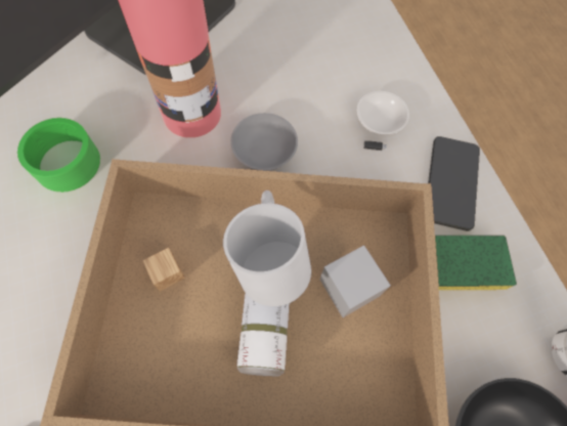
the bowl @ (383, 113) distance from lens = 68 centimetres
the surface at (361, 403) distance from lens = 52 centimetres
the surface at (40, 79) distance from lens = 69 centimetres
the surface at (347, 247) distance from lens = 59 centimetres
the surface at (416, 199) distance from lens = 57 centimetres
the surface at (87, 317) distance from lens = 50 centimetres
